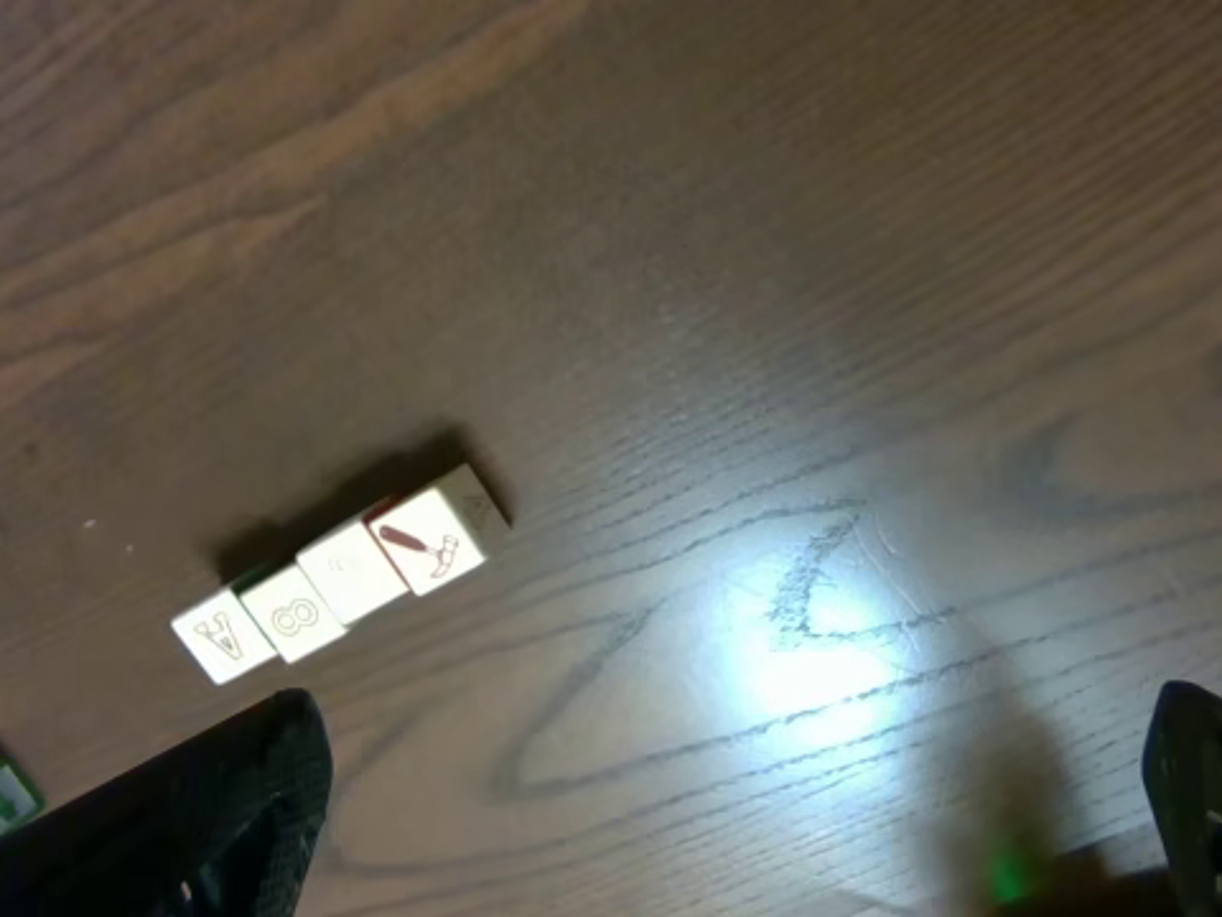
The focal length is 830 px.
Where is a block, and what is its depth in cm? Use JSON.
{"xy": [215, 627], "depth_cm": 29.3}
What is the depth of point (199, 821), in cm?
7.3
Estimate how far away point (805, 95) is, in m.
0.254
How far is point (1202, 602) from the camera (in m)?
0.287
